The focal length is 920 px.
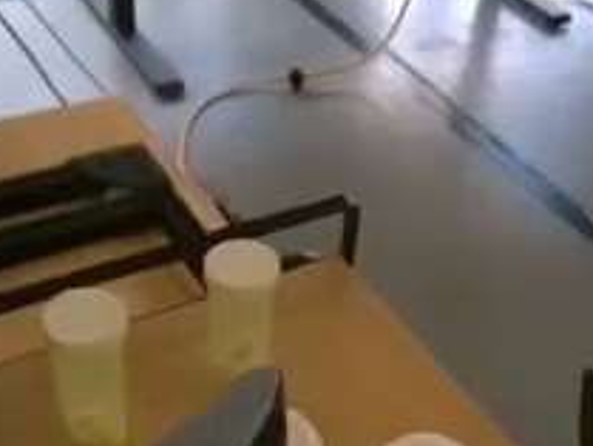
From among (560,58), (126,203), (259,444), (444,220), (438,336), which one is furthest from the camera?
(560,58)

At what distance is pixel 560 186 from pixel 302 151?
0.671m

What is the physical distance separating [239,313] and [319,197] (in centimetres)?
191.2

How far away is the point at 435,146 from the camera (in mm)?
2448

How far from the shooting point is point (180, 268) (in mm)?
638

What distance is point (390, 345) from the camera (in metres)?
0.385

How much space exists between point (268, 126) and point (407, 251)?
1.960 ft

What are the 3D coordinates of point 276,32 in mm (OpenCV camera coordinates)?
(-56, -596, 2915)

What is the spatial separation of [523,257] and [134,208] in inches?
61.59

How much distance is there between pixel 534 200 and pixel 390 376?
78.58 inches

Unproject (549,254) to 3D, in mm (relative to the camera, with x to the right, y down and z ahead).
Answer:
(591, 73, 2105)

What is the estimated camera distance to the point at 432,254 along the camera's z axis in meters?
2.081

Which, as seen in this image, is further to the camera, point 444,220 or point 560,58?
point 560,58

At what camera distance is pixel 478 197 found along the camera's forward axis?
227.8 centimetres

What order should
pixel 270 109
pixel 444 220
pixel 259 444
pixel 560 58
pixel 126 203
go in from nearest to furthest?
pixel 259 444
pixel 126 203
pixel 444 220
pixel 270 109
pixel 560 58

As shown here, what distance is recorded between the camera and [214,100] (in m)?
2.554

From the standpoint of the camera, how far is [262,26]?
2.944m

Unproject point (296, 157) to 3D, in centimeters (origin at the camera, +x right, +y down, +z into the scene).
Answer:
(0.5, -16.6, 236.7)

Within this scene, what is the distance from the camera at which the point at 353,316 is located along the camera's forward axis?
1.301 feet

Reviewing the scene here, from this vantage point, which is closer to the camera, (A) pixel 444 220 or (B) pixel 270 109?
(A) pixel 444 220

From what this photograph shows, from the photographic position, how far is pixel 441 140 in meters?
2.476

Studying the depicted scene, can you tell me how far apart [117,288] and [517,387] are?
1303 millimetres

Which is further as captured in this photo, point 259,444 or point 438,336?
point 438,336
